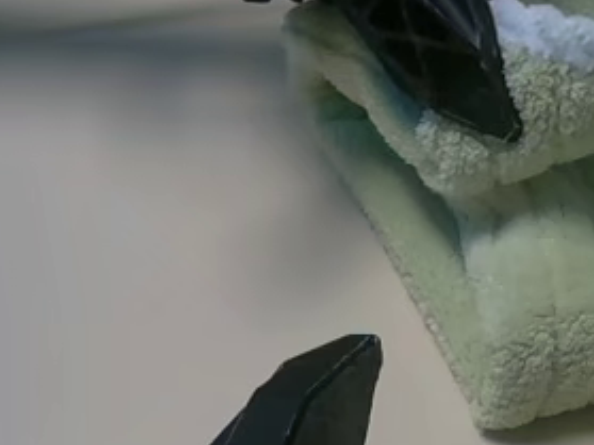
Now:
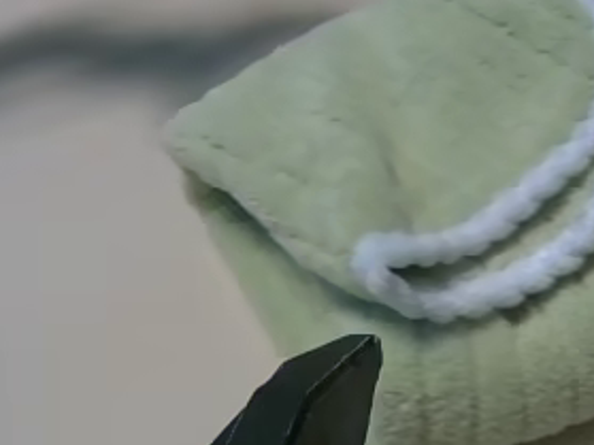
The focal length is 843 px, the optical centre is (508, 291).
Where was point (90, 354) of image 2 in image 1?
[194, 238]
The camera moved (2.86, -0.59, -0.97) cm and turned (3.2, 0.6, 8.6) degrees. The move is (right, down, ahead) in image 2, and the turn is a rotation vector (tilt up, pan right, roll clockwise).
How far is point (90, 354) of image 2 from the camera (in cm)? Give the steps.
Same point in image 1: (194, 238)
Lens distortion: small
With the camera's turn undone = (194, 238) rotated by (-3.2, -0.6, -8.6) degrees = (183, 333)
Disparity in x = 183 - 90 = 93 px
Pixels from centre = 183 - 508 = -325 px
Depth = (focal length × move right - pixels from centre × move ahead) / disparity = (843 × 2.86 - (-325) × (-0.97)) / 93 = (2410.98 - 315.25) / 93 = 2095.73 / 93 = 22.5 cm
